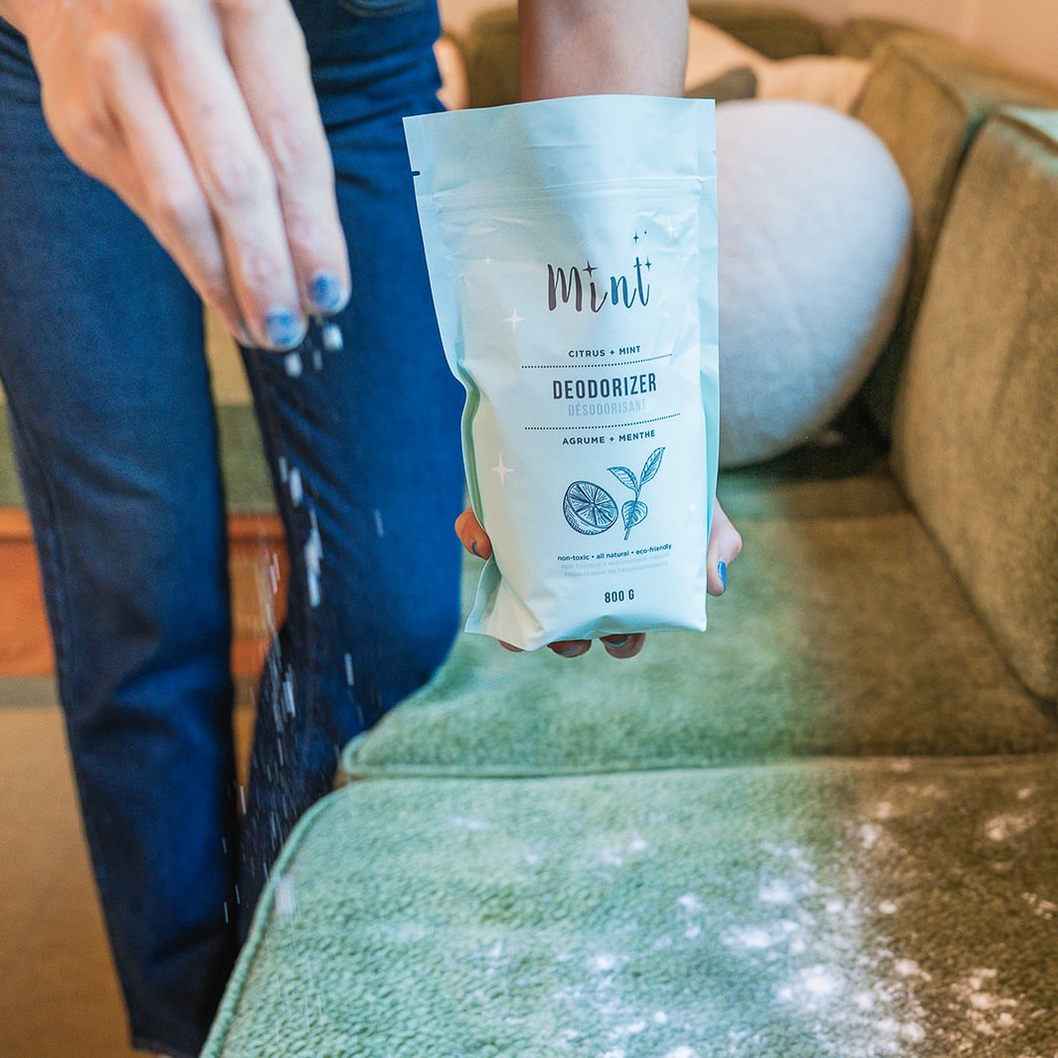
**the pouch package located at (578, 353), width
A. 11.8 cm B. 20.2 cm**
A. 11.8 cm

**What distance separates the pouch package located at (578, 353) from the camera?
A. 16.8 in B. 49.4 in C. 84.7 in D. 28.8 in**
D. 28.8 in

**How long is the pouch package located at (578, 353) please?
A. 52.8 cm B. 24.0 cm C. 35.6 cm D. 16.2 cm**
B. 24.0 cm

